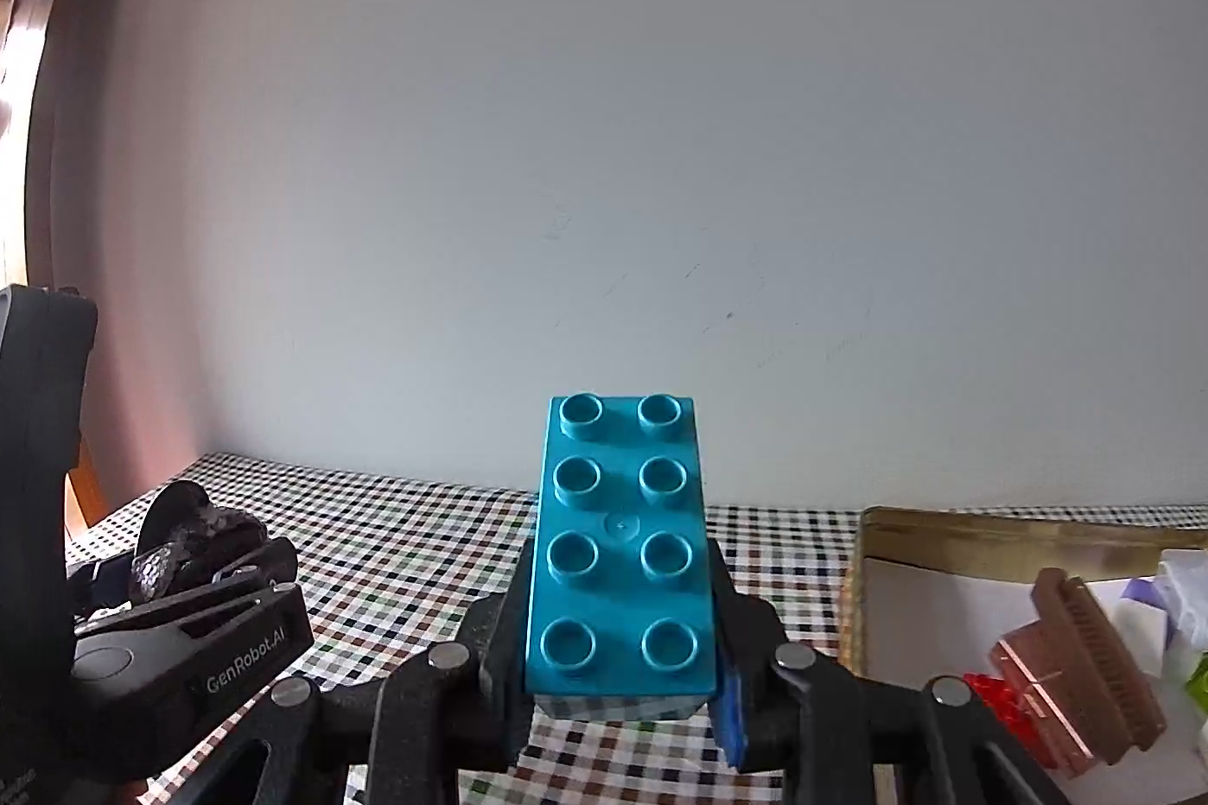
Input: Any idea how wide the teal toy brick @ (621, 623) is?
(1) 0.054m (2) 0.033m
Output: (2)
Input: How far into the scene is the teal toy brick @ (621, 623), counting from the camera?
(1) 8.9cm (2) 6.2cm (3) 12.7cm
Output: (1)
